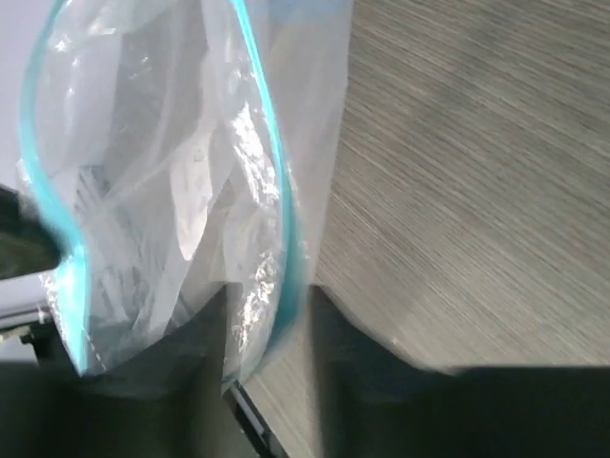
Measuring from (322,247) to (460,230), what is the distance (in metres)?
0.11

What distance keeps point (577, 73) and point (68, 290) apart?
22.4cm

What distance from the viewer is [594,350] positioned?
0.22 m

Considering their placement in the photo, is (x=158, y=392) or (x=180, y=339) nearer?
(x=158, y=392)

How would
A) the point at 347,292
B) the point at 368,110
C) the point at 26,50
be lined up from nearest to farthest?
the point at 368,110
the point at 347,292
the point at 26,50

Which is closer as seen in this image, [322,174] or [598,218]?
[598,218]

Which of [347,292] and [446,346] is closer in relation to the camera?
[446,346]

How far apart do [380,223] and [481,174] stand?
0.236 feet

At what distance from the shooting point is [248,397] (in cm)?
46.4

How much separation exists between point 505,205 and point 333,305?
0.514 feet

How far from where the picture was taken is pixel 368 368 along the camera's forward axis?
81 mm

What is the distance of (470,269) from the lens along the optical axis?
26.2cm

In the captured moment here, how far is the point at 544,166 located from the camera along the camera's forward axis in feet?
0.75

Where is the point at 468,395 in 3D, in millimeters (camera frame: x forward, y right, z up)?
(33, 11, -12)

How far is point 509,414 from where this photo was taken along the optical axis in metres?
0.03

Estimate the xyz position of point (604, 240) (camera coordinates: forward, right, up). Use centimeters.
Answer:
(21.4, 13.0, -0.5)

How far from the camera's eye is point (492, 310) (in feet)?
0.84

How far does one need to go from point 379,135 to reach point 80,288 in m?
0.20

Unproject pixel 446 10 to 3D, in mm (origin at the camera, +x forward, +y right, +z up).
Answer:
(254, 73, 114)

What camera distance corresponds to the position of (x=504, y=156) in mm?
241

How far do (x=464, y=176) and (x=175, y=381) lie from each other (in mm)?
220

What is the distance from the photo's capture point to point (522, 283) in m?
0.24

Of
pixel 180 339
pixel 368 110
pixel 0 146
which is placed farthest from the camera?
pixel 0 146
